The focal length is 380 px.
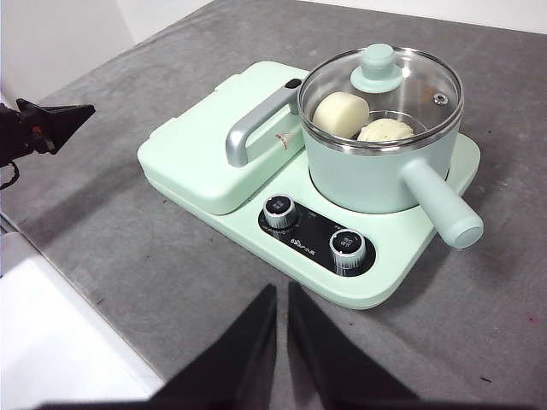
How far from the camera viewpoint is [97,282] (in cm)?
46.4

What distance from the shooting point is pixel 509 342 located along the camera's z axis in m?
0.34

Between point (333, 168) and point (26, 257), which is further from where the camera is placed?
point (26, 257)

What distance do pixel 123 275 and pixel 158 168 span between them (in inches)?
5.34

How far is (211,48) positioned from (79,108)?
436 mm

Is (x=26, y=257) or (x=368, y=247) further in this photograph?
(x=26, y=257)

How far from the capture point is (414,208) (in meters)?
0.39

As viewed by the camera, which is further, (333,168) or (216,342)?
(333,168)

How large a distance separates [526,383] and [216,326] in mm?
282

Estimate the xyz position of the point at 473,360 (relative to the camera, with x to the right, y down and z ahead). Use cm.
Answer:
(16.7, 13.7, 33.7)

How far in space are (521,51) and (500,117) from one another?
0.19 metres

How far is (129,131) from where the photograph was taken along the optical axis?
0.68 m

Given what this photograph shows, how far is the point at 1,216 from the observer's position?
0.59m

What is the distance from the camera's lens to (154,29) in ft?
4.67

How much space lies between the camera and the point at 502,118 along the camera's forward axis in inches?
21.17

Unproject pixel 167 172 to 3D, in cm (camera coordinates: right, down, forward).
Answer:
(-13.1, -3.7, 44.7)

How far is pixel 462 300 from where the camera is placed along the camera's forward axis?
1.230 ft
